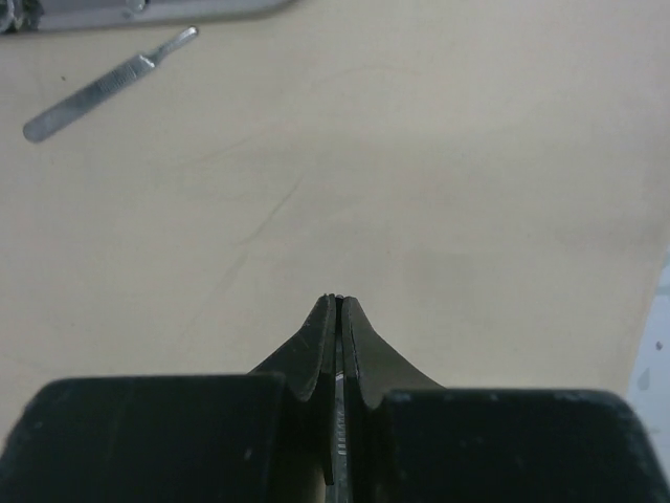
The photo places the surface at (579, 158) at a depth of 0.208 m.
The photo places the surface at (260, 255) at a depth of 0.245 m.
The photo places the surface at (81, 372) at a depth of 0.289 m.
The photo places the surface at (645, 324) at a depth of 0.228 m.
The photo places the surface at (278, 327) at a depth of 0.258 m.
